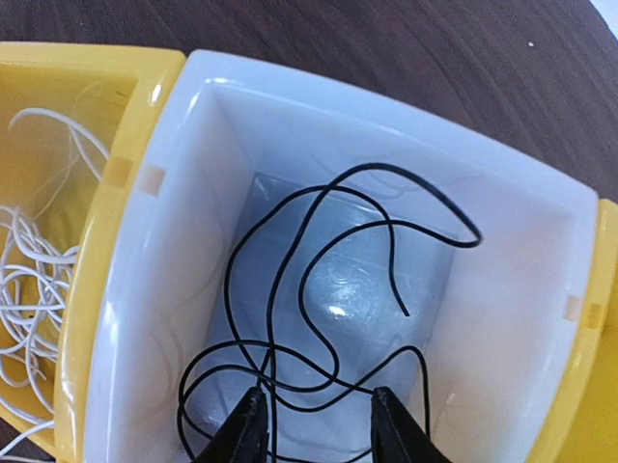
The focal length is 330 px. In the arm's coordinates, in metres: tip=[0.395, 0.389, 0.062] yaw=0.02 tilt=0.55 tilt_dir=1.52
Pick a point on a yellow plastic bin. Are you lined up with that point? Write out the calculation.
Yellow plastic bin: pixel (112, 89)
Where the gripper would land: (314, 365)
Gap right in the image: about -0.058 m
Gap up in the image: about 0.093 m
Image right, in the arm's axes = (cos(yaw), sin(yaw)) = (cos(0.02), sin(0.02)) = (1.000, 0.020)
Image up, in the arm's axes = (-sin(yaw), cos(yaw)) = (-0.020, 1.000)
Move = gap right * image right + gap up * image up = -0.058 * (1.000, 0.020) + 0.093 * (-0.020, 1.000) = (-0.060, 0.092) m
New position = tip + move = (0.395, 0.389) + (-0.060, 0.092) = (0.335, 0.481) m
Distance to move = sqrt((-0.060)^2 + 0.092^2) = 0.110 m
Lined up (within 0.02 m)? 0.110 >= 0.02, so no
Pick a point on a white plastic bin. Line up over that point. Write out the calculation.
White plastic bin: pixel (241, 118)
Where the gripper would land: (314, 365)
Gap right in the image: about -0.020 m
Gap up in the image: about 0.083 m
Image right, in the arm's axes = (cos(yaw), sin(yaw)) = (cos(0.02), sin(0.02)) = (1.000, 0.020)
Image up, in the arm's axes = (-sin(yaw), cos(yaw)) = (-0.020, 1.000)
Move = gap right * image right + gap up * image up = -0.020 * (1.000, 0.020) + 0.083 * (-0.020, 1.000) = (-0.022, 0.083) m
New position = tip + move = (0.395, 0.389) + (-0.022, 0.083) = (0.373, 0.472) m
Distance to move = sqrt((-0.022)^2 + 0.083^2) = 0.086 m
Lined up before the move (within 0.02 m)? 0.086 >= 0.02, so no
